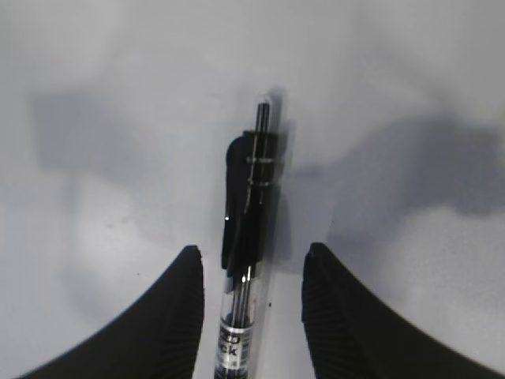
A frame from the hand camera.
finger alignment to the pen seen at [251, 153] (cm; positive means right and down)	(0.1, -2.9)
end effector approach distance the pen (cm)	1.3
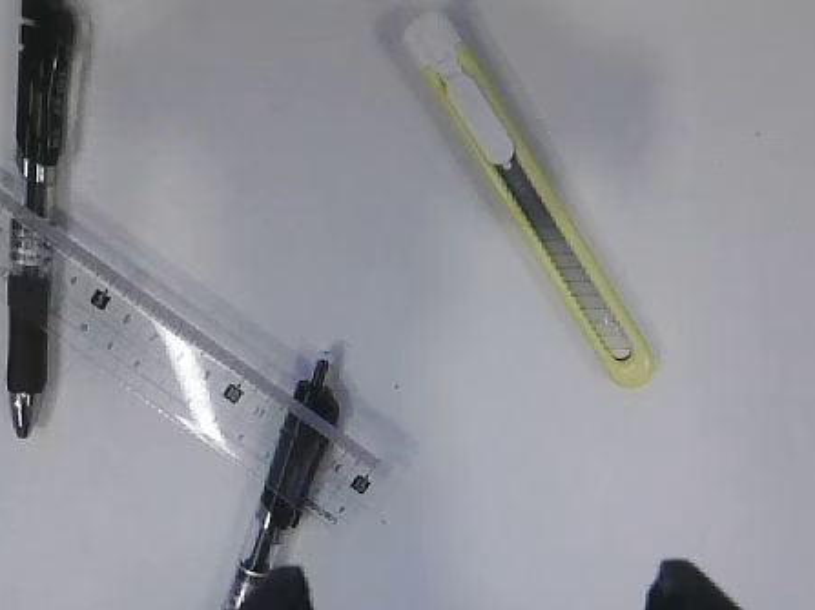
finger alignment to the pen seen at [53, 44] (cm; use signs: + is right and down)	(-12.1, -5.9)
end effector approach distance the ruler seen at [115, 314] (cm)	17.2
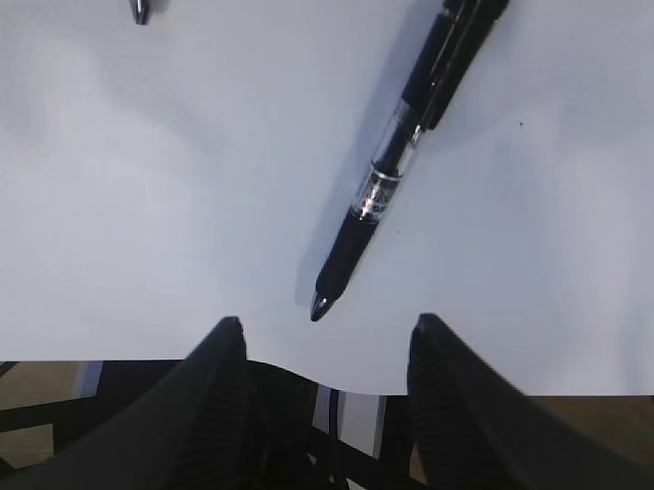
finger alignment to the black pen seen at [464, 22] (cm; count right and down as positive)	(3.9, -6.7)
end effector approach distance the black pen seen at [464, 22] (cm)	4.5
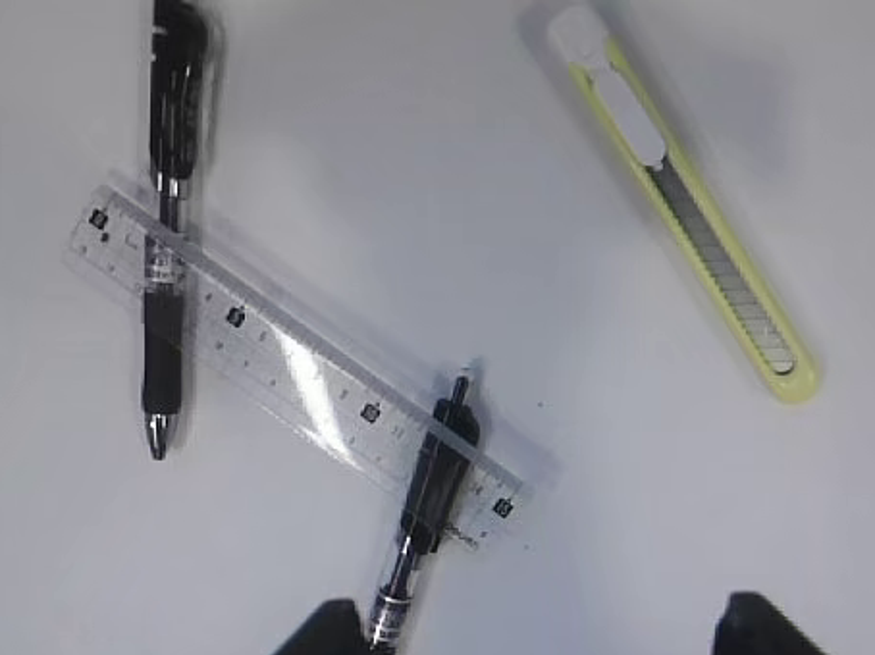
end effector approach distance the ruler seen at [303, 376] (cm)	17.2
